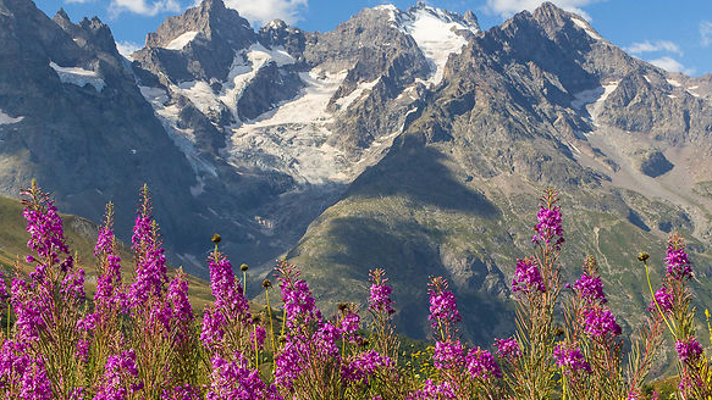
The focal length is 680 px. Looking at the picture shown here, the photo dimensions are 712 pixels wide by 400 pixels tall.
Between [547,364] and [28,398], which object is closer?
[28,398]

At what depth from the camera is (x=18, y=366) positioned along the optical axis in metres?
9.72

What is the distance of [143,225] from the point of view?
535 inches

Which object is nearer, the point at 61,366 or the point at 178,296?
the point at 61,366

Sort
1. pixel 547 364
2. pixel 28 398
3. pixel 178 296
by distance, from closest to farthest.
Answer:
pixel 28 398
pixel 547 364
pixel 178 296

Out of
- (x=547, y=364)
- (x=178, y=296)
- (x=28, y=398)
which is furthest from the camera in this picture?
(x=178, y=296)

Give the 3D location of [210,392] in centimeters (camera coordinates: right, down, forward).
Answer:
(-189, 247, 886)

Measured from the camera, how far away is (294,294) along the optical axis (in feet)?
38.2

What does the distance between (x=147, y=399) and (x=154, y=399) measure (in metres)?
0.89

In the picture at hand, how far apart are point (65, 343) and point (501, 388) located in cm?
693

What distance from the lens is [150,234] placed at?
1354 centimetres

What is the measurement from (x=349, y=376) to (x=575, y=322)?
3.57 m

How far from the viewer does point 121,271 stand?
578 inches

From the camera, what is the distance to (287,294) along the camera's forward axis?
38.4 ft

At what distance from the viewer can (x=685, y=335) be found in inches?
385

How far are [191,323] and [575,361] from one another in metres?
6.69

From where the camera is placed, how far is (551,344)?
10534 mm

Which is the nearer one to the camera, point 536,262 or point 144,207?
point 536,262

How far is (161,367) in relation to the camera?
34.8ft

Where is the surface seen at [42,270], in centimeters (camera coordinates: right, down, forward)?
(-544, 123, 1142)

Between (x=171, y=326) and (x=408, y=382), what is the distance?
4308 millimetres

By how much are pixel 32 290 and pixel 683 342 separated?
33.3 ft

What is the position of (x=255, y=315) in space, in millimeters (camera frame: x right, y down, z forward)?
(-1854, 2102, 12547)
